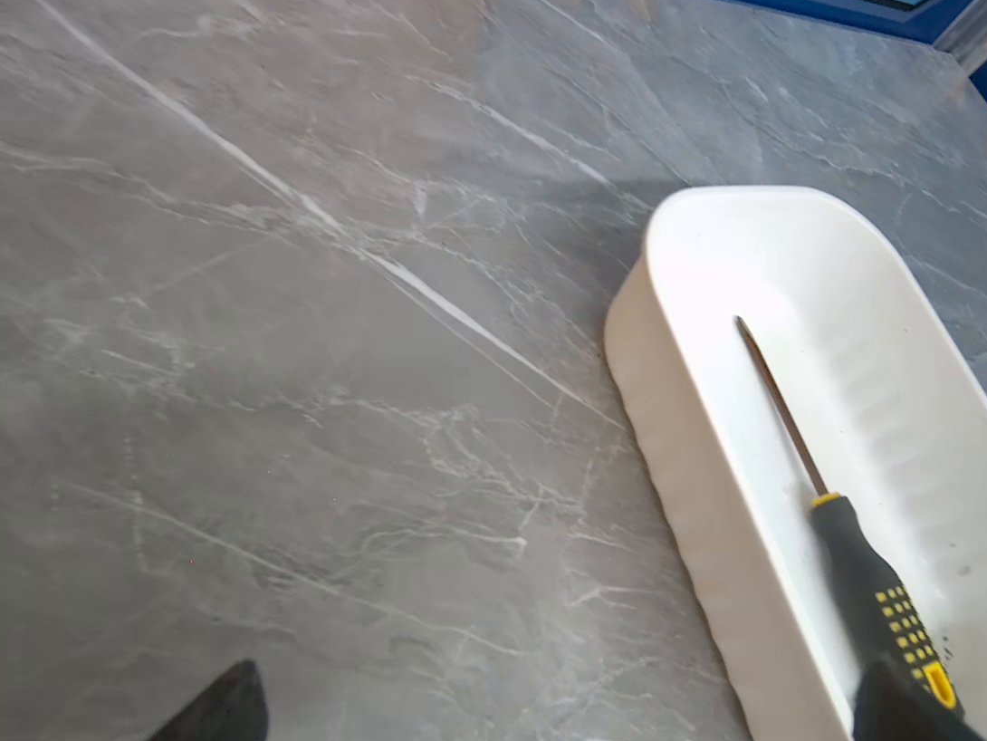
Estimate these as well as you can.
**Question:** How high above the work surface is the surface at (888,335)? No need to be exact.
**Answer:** 4 cm

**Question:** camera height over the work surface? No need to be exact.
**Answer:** 22 cm

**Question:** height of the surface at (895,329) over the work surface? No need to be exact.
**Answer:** 5 cm

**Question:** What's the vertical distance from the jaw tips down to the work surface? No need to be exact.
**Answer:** 12 cm

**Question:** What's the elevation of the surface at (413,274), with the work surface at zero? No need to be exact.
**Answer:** 0 cm

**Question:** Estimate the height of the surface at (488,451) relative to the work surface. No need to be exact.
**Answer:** 0 cm

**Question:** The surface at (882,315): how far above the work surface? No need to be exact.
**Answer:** 5 cm

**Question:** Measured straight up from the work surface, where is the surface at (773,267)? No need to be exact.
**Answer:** 2 cm

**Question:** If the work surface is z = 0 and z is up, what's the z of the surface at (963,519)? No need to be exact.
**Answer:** 3 cm

